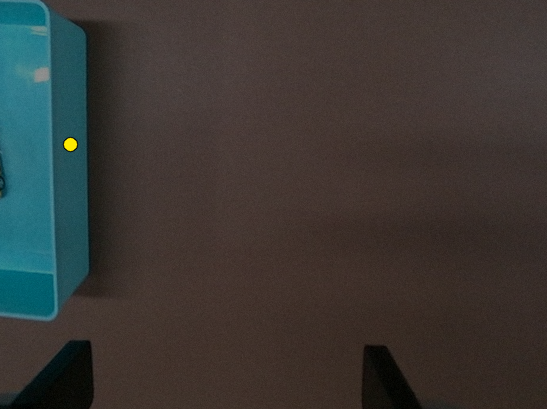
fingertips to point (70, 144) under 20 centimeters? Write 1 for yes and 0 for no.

0

